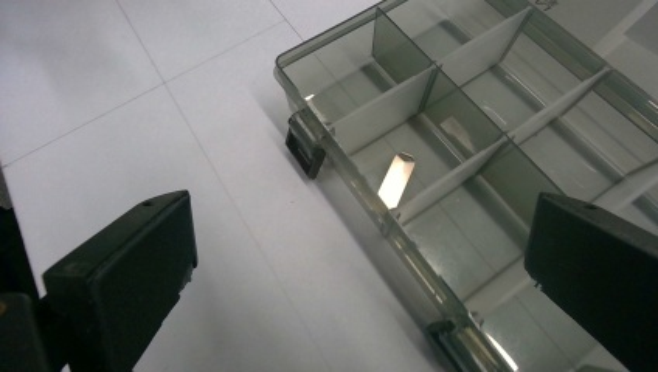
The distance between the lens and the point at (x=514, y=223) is 6.8 inches.
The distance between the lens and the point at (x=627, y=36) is 8.4 inches.
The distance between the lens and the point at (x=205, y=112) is 8.2 inches.
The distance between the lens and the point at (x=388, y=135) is 7.6 inches.
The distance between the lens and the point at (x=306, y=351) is 6.2 inches.
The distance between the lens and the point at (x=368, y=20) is 7.2 inches.
